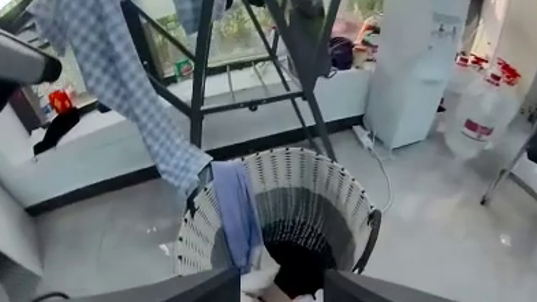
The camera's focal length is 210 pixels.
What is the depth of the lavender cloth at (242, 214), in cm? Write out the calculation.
Real size ≈ 9.8 cm
Edges: (222, 219), (256, 211)
Apparent size = √((256 - 222)² + (219 - 211)²) = 35 px
Depth = focal length · real size / apparent size = 210 · 9.8 / 35 = 58.8 cm
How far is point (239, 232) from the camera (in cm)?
56.2
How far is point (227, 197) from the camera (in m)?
0.507
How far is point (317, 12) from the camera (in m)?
0.815
